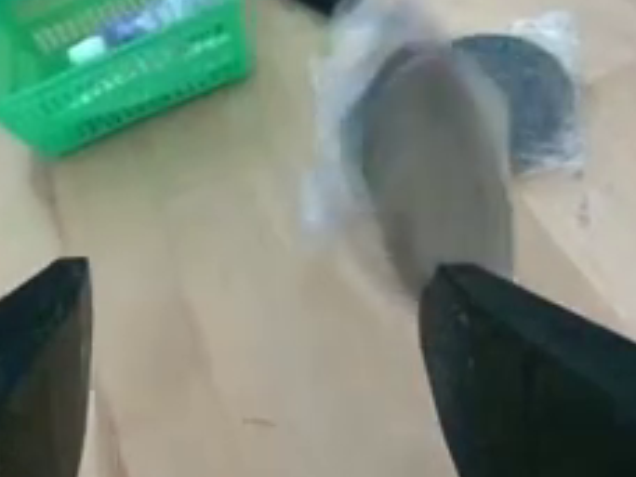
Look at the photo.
- Identify the one closer to the camera: the round grey disc @ [425, 163] or pixel [283, 230].
- the round grey disc @ [425, 163]
- is pixel [193, 71] nearer to camera compared to pixel [587, 297]
- no
- In this picture, how far from the camera is pixel [311, 411] in inches? Say it as you would aloud.
- fourteen inches
- Does pixel [562, 213] sit beyond the 20 inches mark from the camera?
- no
- In this picture, how far from the camera is pixel [157, 311] in inches? Say it as you would aloud.
- sixteen inches
- Please compute the straight-line distance between the round grey disc @ [425, 163] and pixel [562, 213]. (in inches) Say it as you would aloud.
- six inches
- Determine the distance from pixel [587, 297] to pixel [283, 230]. (in inches) Say it as you would aloud.
- five inches
- Give me the depth of pixel [542, 364]. (in inches) Say it as you would aloud.
- three inches
